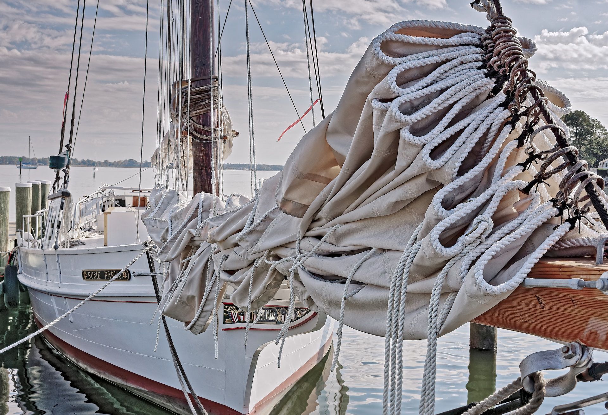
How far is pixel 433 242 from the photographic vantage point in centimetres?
146

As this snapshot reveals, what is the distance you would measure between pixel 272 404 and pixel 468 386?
2530 mm

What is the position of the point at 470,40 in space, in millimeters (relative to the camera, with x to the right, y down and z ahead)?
(609, -612, 1866)

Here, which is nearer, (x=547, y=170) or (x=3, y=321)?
(x=547, y=170)

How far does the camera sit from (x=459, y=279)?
1442 millimetres

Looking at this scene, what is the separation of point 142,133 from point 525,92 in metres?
5.57

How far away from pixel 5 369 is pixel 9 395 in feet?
3.07

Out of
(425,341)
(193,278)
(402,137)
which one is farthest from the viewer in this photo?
(425,341)

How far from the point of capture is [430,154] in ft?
5.41

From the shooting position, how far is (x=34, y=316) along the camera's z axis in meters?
8.80

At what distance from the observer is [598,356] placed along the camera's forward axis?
5.16 meters

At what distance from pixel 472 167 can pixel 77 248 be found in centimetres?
542

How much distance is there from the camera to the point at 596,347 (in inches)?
50.7

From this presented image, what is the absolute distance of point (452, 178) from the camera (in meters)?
1.60

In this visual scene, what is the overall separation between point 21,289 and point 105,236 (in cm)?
599

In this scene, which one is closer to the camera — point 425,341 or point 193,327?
point 193,327

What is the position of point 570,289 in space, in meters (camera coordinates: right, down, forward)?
(0.67, 0.21, 1.28)

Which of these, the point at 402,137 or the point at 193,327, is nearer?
the point at 402,137

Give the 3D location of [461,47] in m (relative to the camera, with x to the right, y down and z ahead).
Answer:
(0.57, -0.58, 1.84)

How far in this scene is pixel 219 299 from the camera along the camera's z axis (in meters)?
3.05

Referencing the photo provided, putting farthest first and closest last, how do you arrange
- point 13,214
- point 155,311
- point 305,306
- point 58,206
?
point 13,214 > point 58,206 > point 155,311 > point 305,306

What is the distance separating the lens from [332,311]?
2006 millimetres

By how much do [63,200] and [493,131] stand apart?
5.64 m
